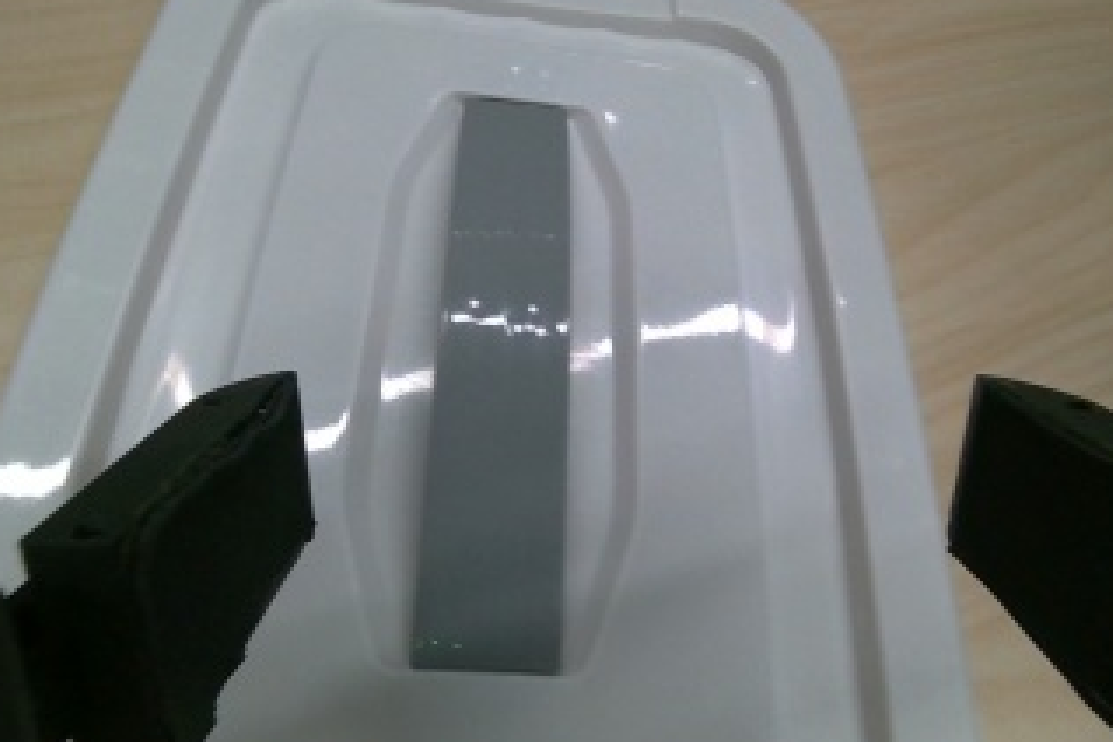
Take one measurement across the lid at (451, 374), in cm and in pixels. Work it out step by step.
Actual span ~ 17.1 cm
Endpoints: (12, 374), (908, 374)
Span in pixels = 908 - 12 = 896 px
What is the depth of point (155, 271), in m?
0.149
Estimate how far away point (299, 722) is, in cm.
11.5
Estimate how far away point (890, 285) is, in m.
0.171
